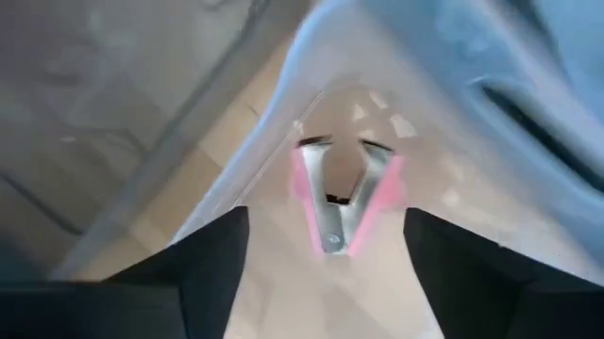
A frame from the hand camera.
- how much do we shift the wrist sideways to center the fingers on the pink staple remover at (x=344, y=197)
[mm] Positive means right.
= 11
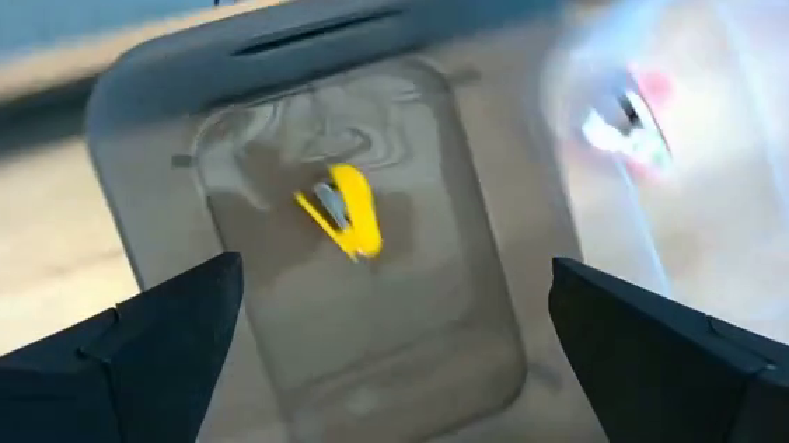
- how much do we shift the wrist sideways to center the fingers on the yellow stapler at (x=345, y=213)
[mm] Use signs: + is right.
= -12
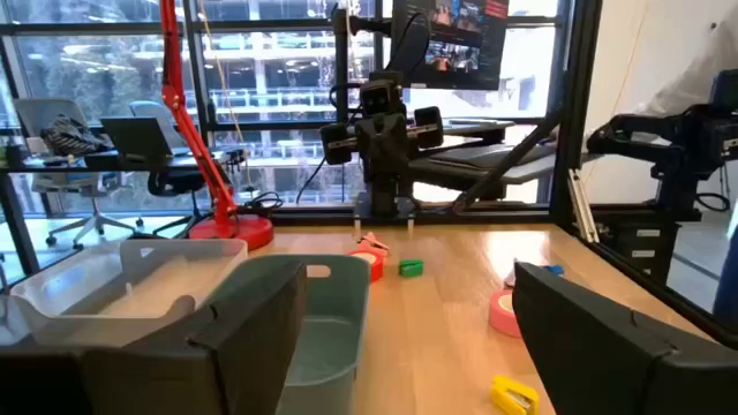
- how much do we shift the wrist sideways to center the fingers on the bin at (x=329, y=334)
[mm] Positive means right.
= -59
